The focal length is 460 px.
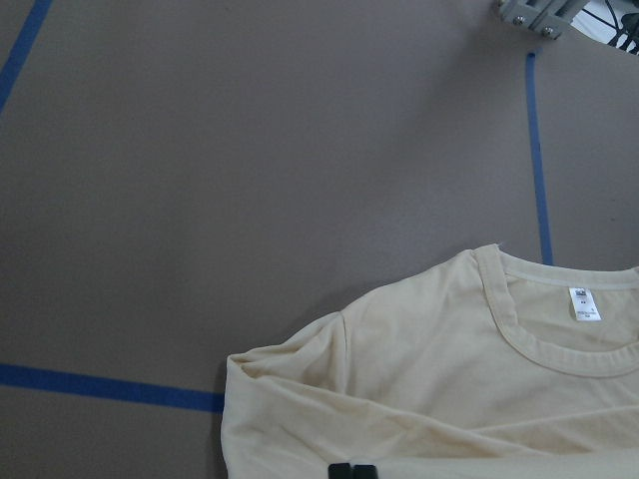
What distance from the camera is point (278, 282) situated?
0.966 ft

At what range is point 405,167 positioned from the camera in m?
0.35

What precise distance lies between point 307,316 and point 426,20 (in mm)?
298

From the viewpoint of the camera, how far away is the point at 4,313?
0.804 ft

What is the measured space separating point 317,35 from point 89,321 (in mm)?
274

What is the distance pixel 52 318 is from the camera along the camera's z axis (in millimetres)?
251

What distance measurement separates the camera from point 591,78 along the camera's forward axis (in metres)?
0.46

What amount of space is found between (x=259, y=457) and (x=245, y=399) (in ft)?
0.10

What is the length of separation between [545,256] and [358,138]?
173 millimetres

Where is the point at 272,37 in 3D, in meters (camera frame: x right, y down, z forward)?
(-0.037, -0.160, 0.363)

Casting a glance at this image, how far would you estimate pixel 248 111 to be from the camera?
333 mm

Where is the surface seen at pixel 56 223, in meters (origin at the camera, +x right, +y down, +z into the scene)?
(-0.153, -0.011, 0.269)

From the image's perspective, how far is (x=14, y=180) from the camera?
0.887 feet

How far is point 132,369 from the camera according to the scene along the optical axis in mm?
253

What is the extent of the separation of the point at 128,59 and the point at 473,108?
276 mm

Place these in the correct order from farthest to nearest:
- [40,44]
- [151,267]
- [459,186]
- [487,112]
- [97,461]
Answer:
[487,112], [459,186], [40,44], [151,267], [97,461]

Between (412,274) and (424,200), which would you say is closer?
(412,274)

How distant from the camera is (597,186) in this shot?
1.337 ft

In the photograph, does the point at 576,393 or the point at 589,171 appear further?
the point at 589,171

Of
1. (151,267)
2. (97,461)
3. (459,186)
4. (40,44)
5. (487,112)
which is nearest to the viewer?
(97,461)

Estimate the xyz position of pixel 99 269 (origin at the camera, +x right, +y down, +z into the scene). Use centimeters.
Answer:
(-12.7, 1.6, 26.7)

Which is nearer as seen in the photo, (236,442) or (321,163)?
(236,442)

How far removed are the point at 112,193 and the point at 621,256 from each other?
0.39 meters
